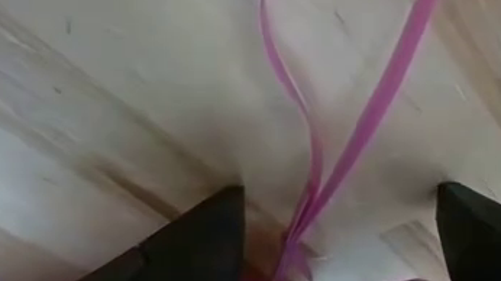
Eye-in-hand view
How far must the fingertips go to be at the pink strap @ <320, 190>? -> about 0.009 meters
